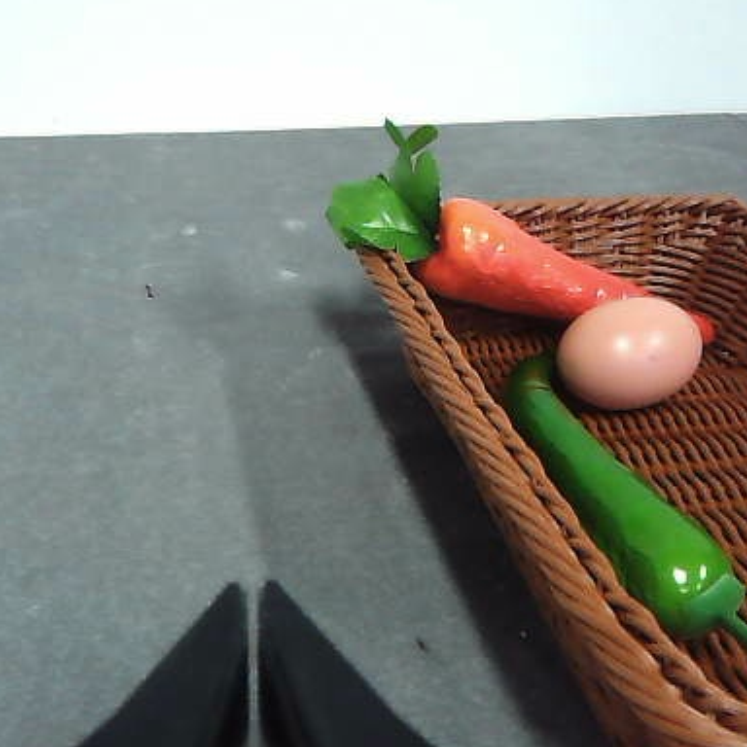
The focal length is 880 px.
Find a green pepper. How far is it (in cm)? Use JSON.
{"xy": [670, 563], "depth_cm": 24.9}
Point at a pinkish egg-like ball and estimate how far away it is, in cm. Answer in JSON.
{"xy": [631, 353], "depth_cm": 34.1}
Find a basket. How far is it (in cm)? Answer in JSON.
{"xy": [738, 742], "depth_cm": 17.3}
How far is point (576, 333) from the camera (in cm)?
35.4
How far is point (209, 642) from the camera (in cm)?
10.2
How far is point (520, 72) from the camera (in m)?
0.764
